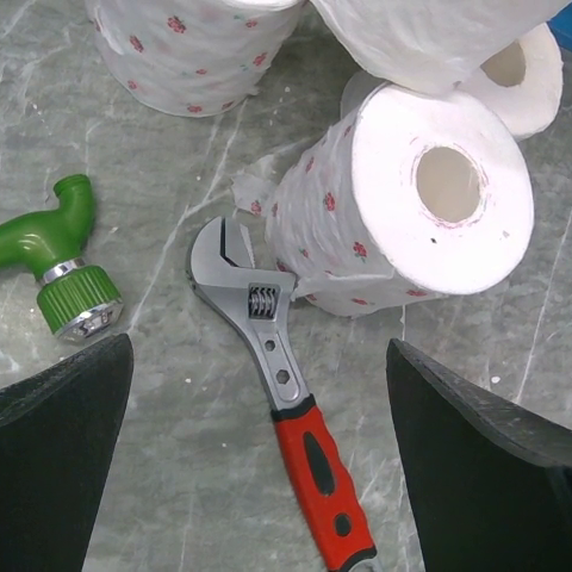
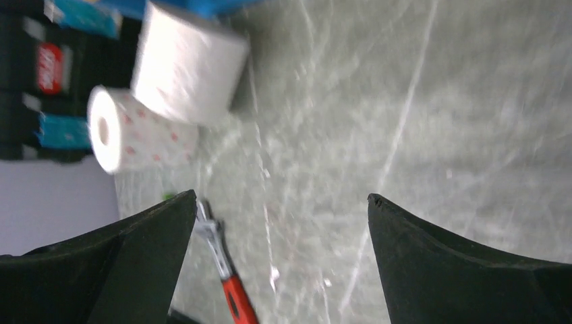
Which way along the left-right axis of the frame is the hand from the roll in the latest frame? right
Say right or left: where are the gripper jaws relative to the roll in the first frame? left
